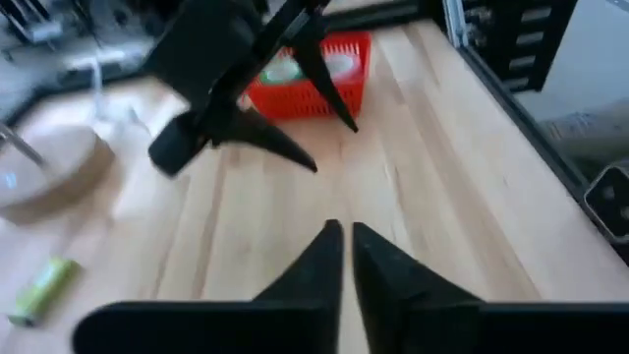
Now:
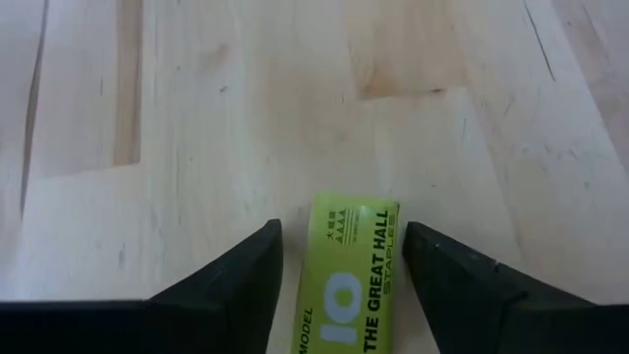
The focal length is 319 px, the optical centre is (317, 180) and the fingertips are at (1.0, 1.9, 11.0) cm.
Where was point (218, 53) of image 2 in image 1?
[245, 251]
